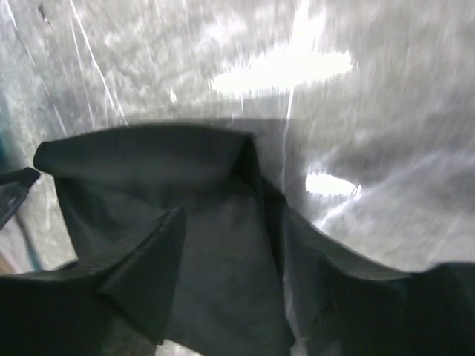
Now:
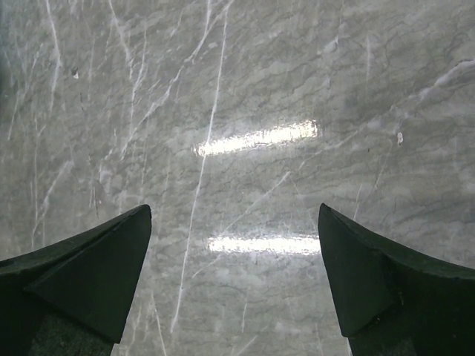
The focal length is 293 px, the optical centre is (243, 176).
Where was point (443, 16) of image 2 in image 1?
out of view
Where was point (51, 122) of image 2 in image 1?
hidden
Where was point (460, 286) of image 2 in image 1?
on the gripper
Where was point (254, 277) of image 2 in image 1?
out of view
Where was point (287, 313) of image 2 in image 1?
out of view
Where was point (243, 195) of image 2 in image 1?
out of view
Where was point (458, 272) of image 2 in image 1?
on the gripper
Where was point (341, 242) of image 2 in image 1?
on the gripper
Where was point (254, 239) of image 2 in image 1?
out of view
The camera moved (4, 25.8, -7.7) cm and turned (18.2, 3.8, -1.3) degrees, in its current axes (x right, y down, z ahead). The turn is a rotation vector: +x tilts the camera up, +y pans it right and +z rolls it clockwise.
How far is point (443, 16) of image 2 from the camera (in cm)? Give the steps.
Same point in image 1: out of view, so can't triangulate
Depth by eye ≈ 18.1 cm
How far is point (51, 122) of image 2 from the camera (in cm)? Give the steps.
Same point in image 1: hidden, so can't triangulate
Depth by eye ≈ 39.1 cm
